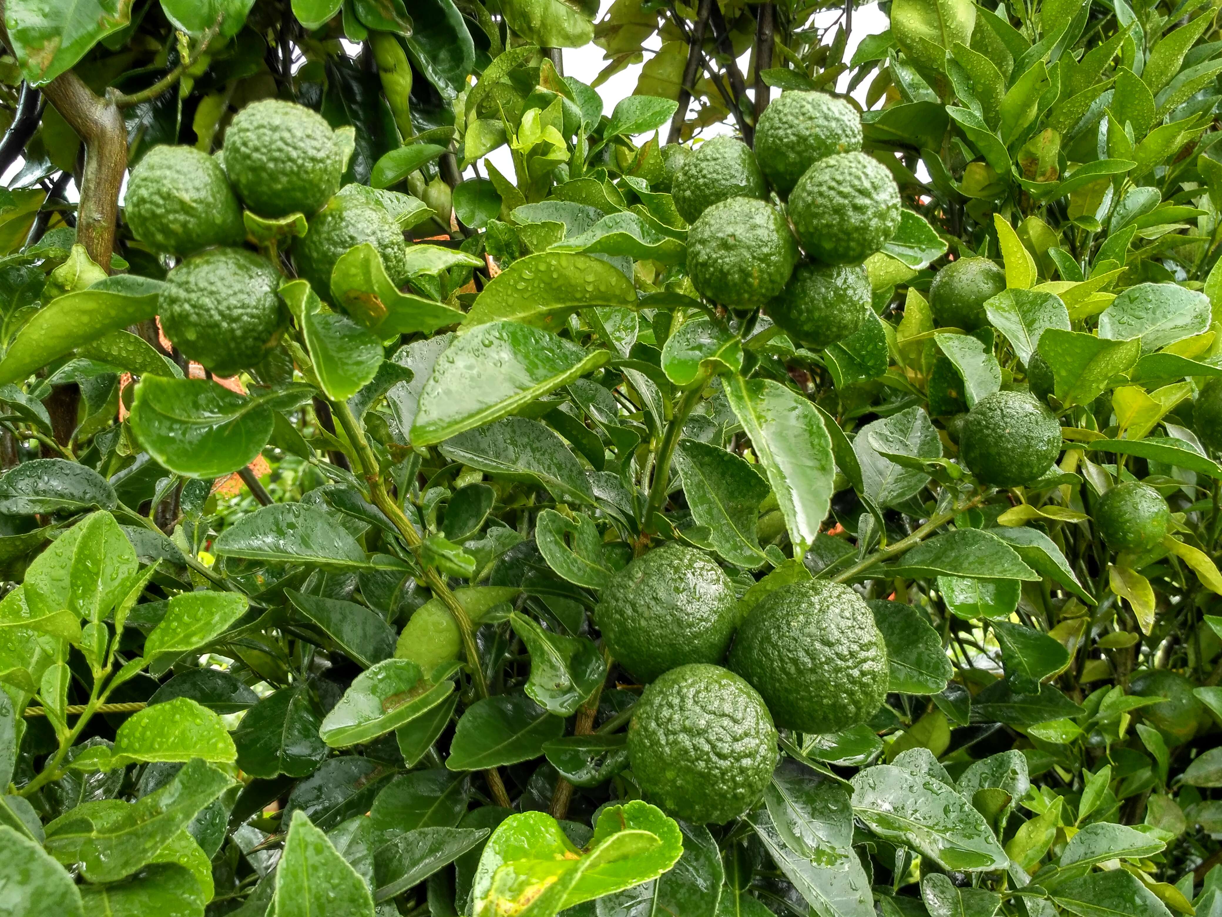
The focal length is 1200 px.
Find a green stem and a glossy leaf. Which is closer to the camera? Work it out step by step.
Green stem: pixel (411, 539), depth ≈ 46.2 cm
Glossy leaf: pixel (496, 378), depth ≈ 40.6 cm
Depths: 40.6 < 46.2
Answer: glossy leaf
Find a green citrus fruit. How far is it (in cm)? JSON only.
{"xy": [814, 657], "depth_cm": 43.9}
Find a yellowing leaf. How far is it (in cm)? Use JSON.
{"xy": [1014, 256], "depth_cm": 59.4}
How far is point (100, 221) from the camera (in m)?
0.620
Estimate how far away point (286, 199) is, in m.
0.399
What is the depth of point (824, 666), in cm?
43.8
